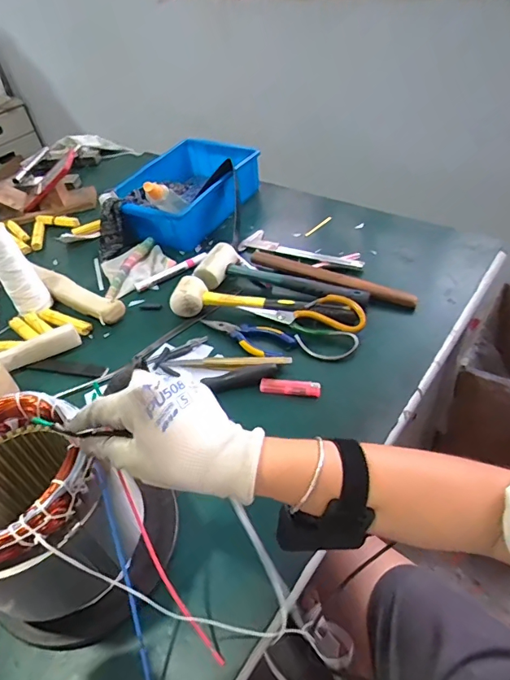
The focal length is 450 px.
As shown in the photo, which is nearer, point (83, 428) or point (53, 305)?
point (83, 428)

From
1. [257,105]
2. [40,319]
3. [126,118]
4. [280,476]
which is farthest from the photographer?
[126,118]

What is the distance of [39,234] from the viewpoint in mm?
969

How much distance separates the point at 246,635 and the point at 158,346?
40.8cm

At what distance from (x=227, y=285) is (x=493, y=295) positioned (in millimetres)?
806

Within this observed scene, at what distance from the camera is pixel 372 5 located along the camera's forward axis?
1.014 m

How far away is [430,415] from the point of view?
1.133m

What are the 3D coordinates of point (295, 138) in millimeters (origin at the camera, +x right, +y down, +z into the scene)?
(137, -680, 1525)

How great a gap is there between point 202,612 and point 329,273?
51.2 cm

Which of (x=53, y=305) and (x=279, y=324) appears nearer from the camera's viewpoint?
(x=279, y=324)

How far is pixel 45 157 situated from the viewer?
48.62 inches

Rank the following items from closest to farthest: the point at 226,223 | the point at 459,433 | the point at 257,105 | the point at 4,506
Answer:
1. the point at 4,506
2. the point at 226,223
3. the point at 459,433
4. the point at 257,105

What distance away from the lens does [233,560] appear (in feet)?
1.529

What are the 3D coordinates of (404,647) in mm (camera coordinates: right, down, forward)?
(180, 371, 548)

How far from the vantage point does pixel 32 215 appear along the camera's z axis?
1.044m

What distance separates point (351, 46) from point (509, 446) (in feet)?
3.448

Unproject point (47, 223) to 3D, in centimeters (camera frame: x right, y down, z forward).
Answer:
(-46.2, -26.0, 100.6)

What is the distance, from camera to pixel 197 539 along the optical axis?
0.475 meters

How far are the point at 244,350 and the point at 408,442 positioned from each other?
0.726m

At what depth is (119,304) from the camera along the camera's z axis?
73.1cm

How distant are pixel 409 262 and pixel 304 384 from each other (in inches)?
14.26

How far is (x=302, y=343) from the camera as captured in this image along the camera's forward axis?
65.4 cm

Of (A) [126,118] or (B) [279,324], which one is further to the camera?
(A) [126,118]
